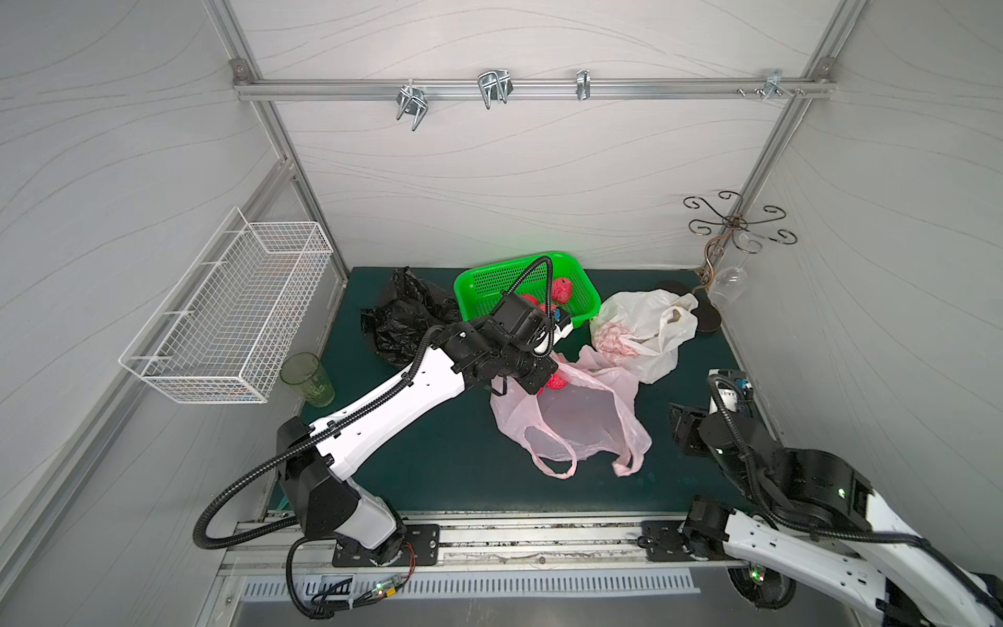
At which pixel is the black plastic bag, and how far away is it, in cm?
(398, 324), 97.7 cm
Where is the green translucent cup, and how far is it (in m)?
(303, 369), 0.855 m
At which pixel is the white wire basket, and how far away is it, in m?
(219, 329), 0.694 m
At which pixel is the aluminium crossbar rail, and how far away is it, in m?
(779, 87), 0.768 m
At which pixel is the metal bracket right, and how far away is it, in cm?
(773, 85), 78.3 cm
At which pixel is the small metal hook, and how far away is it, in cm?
(583, 90), 80.3 cm
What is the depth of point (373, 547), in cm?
62.1
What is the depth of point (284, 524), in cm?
45.9
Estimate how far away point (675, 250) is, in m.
1.264
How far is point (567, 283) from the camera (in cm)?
113.7
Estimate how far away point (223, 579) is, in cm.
71.8
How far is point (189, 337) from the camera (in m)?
0.632
